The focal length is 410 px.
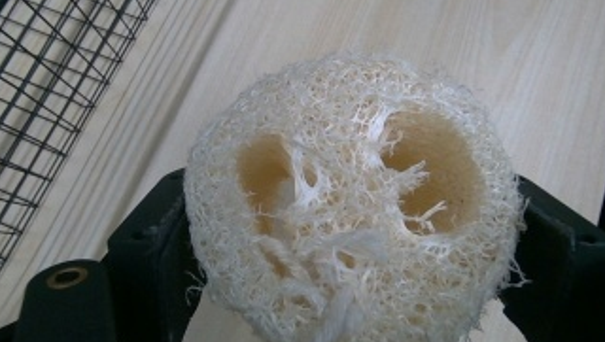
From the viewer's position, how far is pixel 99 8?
0.21 m

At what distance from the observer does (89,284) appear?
0.206ft

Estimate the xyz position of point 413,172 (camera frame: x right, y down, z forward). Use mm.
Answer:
(18, 0, 65)

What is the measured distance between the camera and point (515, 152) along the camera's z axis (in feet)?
0.66

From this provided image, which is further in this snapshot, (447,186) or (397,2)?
(397,2)

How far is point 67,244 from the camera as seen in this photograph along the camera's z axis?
0.19 metres

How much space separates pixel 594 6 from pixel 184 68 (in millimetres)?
223

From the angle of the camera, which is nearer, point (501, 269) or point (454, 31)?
point (501, 269)

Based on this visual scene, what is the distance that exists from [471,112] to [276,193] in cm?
3.4

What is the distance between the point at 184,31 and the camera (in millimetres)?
210

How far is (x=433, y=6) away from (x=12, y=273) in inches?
9.56

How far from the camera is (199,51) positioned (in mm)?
208

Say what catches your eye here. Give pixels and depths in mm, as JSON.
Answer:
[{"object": "loofah", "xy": [348, 223], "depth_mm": 60}]

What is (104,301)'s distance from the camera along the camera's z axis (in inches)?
2.33

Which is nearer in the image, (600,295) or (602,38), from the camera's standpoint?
(600,295)

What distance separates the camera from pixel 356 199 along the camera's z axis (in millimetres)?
61

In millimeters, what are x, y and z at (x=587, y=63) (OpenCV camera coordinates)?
(150, -57, 213)
